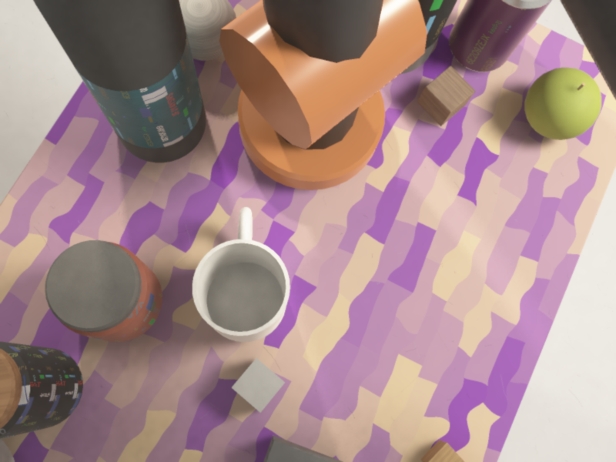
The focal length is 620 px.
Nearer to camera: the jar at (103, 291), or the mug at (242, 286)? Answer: The jar, I think.
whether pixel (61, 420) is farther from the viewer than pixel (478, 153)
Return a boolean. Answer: False
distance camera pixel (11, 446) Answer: Pixel (11, 446) sits about 0.533 m away.
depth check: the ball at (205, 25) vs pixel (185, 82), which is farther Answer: The ball at (205, 25) lies farther out.
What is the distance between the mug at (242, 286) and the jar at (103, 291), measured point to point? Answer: approx 0.140 m
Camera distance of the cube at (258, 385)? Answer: The cube at (258, 385) sits about 0.527 m away.
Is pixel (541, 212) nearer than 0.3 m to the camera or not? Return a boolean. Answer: False
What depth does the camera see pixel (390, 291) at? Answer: Estimated at 0.585 m.
